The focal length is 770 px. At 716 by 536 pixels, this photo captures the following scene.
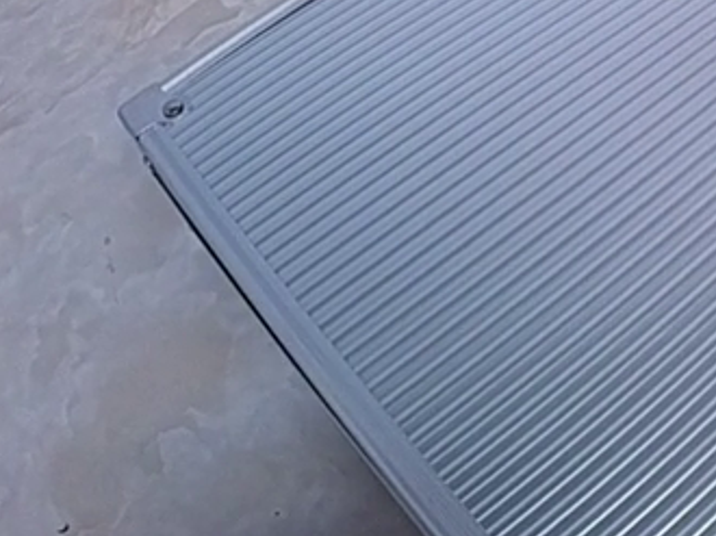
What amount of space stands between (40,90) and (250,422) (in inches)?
8.40

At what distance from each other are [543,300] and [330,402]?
49mm

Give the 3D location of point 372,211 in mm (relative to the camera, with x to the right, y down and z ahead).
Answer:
(3, -13, 179)

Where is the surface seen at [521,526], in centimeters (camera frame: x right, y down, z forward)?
(3.0, 4.8, 13.5)

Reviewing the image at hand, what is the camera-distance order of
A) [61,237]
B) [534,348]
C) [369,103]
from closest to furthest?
1. [534,348]
2. [369,103]
3. [61,237]

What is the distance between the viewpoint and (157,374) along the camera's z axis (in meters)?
0.24

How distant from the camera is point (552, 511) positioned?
0.441 ft

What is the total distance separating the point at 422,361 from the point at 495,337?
16 mm

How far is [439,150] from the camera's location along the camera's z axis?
7.24 inches

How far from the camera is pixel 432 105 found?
192 mm

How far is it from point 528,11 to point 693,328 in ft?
0.34

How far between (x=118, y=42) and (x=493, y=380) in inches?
10.81

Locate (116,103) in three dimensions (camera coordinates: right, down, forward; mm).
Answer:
(-106, -73, 322)

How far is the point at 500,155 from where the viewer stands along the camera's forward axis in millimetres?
179

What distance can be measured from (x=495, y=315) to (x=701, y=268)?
46 mm

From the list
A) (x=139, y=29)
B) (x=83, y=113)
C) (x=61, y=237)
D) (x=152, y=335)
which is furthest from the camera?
(x=139, y=29)

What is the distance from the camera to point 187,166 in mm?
202

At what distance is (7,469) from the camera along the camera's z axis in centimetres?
24.1

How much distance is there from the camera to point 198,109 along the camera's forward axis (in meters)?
0.21

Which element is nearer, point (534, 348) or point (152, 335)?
point (534, 348)

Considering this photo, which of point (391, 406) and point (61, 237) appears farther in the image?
point (61, 237)

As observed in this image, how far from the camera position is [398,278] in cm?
16.9

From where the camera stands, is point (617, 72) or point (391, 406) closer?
point (391, 406)
